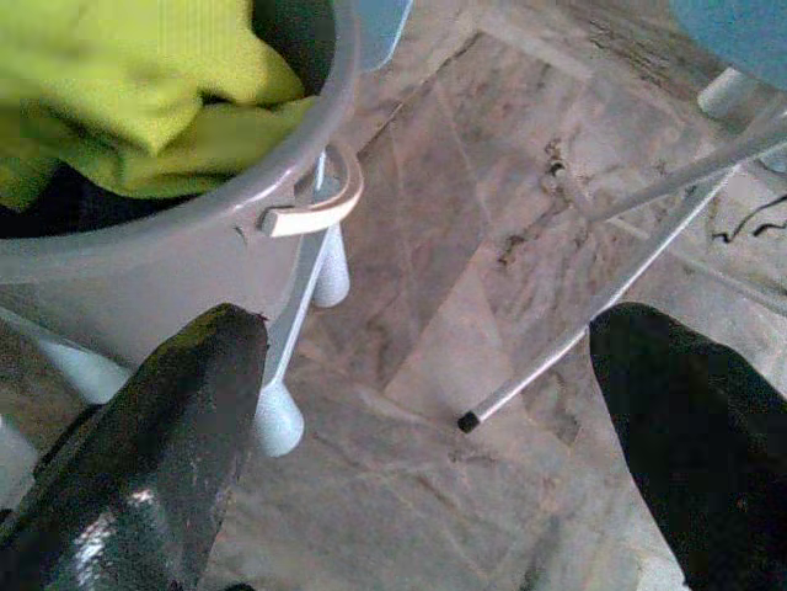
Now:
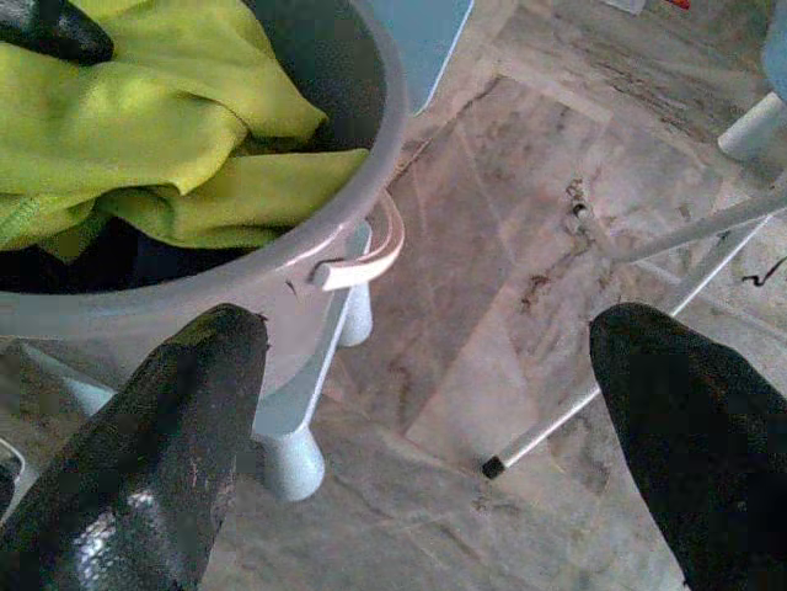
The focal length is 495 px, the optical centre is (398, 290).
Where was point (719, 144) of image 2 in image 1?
[699, 102]
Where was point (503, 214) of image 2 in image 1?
[481, 174]
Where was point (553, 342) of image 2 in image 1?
[529, 301]
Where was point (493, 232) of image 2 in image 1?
[471, 192]
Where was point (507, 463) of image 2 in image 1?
[482, 417]
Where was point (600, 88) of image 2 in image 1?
[582, 44]
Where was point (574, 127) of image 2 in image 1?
[555, 85]
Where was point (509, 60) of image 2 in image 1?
[490, 15]
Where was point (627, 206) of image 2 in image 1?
[606, 165]
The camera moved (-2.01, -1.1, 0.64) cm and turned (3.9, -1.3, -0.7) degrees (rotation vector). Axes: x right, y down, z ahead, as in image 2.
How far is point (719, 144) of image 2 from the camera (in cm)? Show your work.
Same point in image 1: (699, 102)
Lens distortion: small
Without the rotation = (699, 102) rotated by (-3.9, 1.3, 0.7) degrees = (710, 141)
Shift in x = 710 - 719 = -9 px, too small to triangulate
Depth by eye: about 125.7 cm
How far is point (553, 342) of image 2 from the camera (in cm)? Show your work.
Same point in image 1: (529, 301)
Lens distortion: small
Without the rotation = (529, 301) rotated by (-3.9, 1.3, 0.7) degrees = (541, 337)
Shift in x = 541 - 553 = -12 px
Pixels from centre = 541 - 398 = 143 px
Depth = (focal length * move right - pixels from centre * move ahead) / shift = (495 * (-2.01) - 143 * 0.64) / (-12) = (-994.95 - 91.52) / (-12) = -1086.47 / (-12) = 90.5 cm
